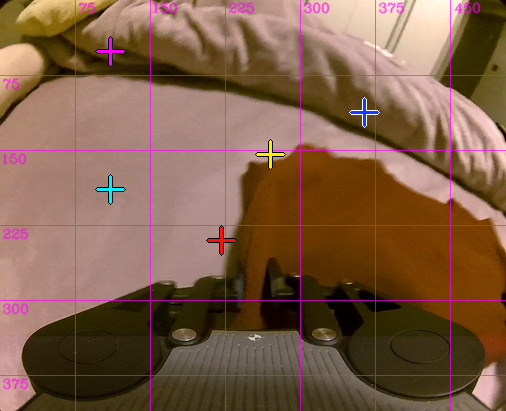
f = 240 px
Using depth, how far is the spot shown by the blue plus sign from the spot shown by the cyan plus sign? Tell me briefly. ~0.388 m
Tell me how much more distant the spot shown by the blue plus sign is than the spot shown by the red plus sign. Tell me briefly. Roughly 0.159 m farther from the camera.
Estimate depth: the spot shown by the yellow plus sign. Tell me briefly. About 0.274 m from the camera.
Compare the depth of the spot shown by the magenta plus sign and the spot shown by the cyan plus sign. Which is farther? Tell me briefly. The spot shown by the magenta plus sign is further away.
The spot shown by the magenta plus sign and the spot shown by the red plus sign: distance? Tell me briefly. Best guess: 0.415 m.
